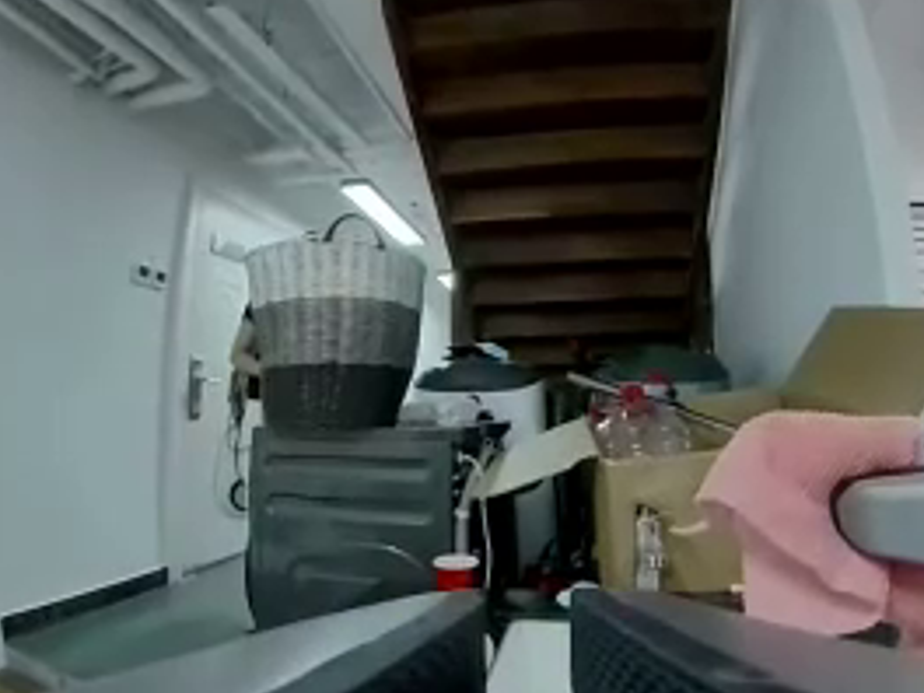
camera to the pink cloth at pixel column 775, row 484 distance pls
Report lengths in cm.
About 17.9 cm from the camera.
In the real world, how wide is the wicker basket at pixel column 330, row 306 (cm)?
Approximately 36.3 cm.
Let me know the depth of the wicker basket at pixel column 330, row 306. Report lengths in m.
The camera is 1.092 m from the wicker basket at pixel column 330, row 306.
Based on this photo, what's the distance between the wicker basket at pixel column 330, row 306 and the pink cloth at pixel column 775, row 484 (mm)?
Straight line: 1049 mm.
